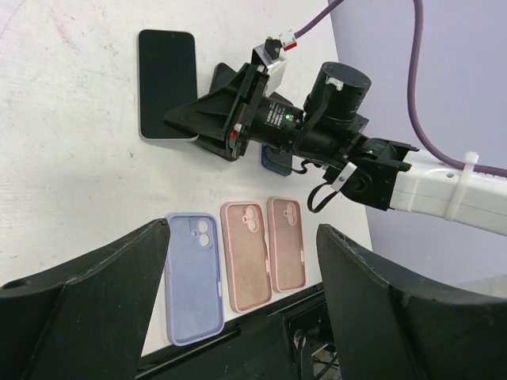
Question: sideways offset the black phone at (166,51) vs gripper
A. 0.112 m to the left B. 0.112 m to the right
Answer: A

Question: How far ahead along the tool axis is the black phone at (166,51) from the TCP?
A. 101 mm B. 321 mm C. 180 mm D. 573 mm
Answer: B

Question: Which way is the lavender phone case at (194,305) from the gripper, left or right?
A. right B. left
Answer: B

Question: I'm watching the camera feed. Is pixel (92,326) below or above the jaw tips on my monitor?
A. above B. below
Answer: B

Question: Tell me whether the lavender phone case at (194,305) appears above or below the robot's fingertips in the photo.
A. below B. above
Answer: A

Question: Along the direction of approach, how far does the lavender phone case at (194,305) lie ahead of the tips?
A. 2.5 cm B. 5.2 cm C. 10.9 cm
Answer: B

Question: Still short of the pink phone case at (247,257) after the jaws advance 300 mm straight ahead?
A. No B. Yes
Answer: A

